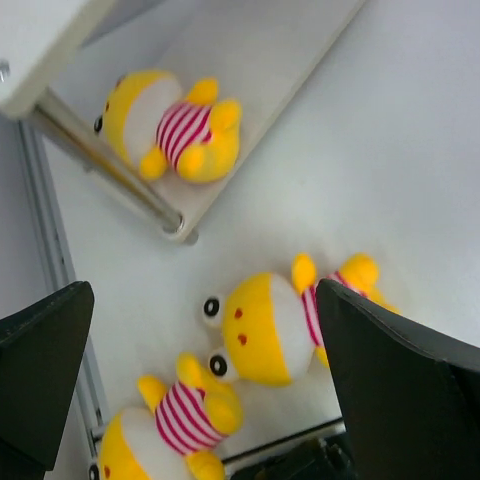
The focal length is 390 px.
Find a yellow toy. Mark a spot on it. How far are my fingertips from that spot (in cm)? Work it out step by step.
Where the fingertips would meet: pixel (202, 291), depth: about 14.9 cm
Yellow toy: pixel (158, 129), depth: about 45.2 cm
Forward = object depth - fingertip depth = 45.2 - 14.9 = 30.3 cm
Right of the fingertips: about -4.9 cm
Down from the fingertips: about -14.8 cm
Total distance = sqrt(forward^2 + right^2 + down^2) = sqrt(30.3^2 + (-4.9)^2 + (-14.8)^2) = 34.1 cm
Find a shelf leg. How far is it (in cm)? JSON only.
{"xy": [53, 117], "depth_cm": 26.0}
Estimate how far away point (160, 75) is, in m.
0.470
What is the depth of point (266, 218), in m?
0.516
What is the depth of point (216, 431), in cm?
40.1
